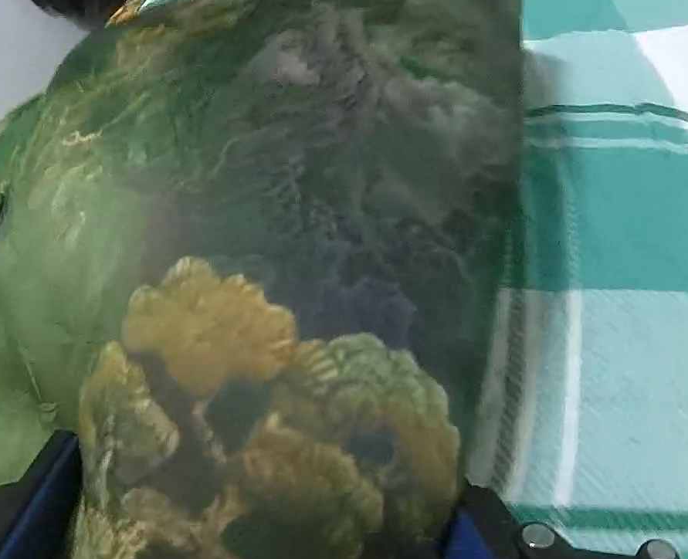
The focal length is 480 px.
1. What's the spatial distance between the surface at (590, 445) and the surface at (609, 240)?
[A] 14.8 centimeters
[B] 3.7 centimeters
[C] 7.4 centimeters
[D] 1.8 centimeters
[C]
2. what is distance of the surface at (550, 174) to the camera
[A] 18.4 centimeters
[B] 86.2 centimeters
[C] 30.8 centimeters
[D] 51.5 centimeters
[A]
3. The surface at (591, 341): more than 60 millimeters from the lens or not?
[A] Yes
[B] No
[A]
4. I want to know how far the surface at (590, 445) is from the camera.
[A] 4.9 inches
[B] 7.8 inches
[A]
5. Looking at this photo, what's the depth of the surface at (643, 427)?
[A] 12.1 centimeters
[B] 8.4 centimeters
[A]
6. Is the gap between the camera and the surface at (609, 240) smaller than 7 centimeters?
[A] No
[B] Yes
[A]
